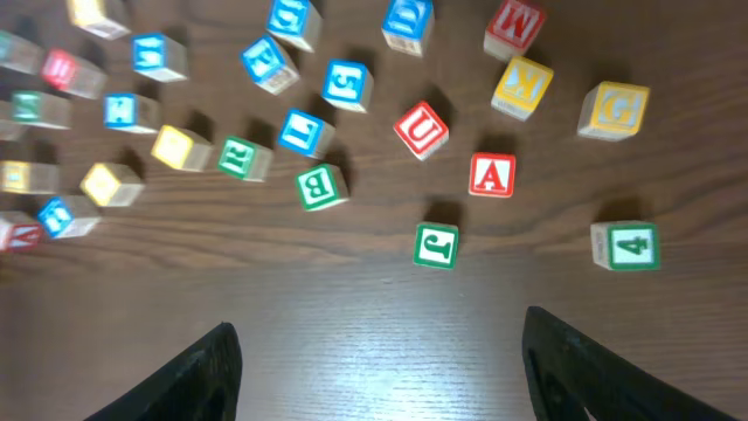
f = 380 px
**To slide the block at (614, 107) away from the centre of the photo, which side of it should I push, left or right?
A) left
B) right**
A

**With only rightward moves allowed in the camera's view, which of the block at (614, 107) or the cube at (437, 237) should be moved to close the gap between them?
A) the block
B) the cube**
B

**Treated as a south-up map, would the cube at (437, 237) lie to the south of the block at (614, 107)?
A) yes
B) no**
B

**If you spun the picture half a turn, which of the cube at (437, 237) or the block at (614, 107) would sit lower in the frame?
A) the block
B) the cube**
A

